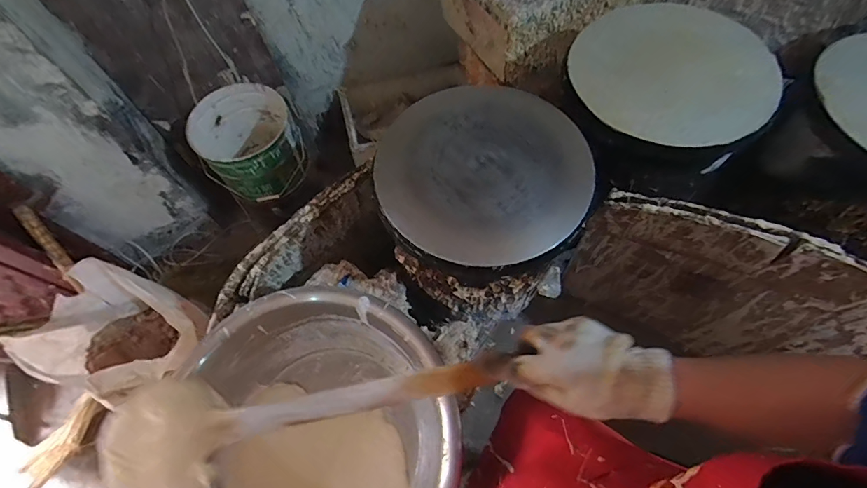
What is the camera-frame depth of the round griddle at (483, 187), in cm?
73.4
